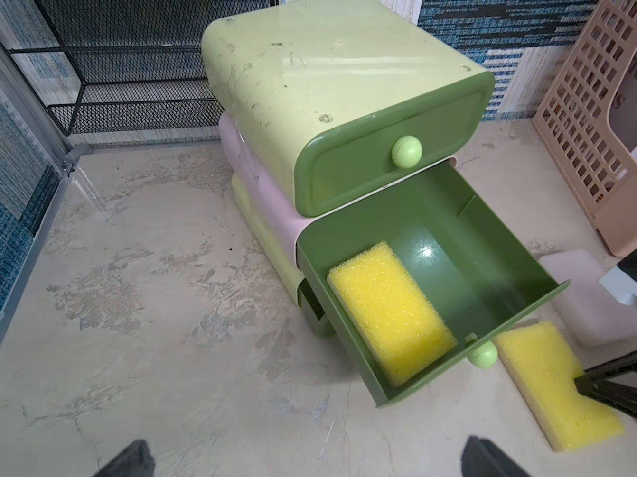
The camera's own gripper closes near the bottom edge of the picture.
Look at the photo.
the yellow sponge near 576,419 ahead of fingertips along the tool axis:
15 cm
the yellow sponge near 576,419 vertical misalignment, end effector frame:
17 cm down
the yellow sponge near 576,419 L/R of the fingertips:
right
